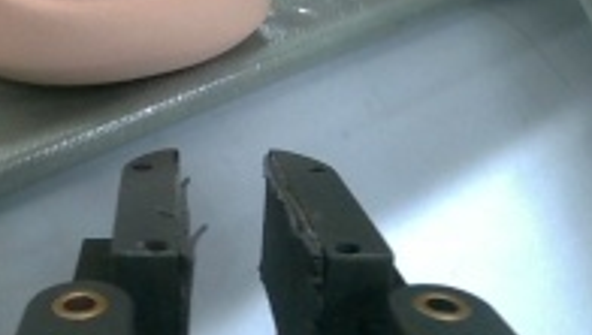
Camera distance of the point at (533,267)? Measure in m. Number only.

0.166

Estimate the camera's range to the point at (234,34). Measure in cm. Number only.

15.8

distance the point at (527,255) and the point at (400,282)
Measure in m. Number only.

0.091

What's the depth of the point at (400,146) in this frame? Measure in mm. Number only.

177

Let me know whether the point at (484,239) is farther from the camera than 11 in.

No

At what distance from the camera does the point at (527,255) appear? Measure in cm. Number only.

16.7

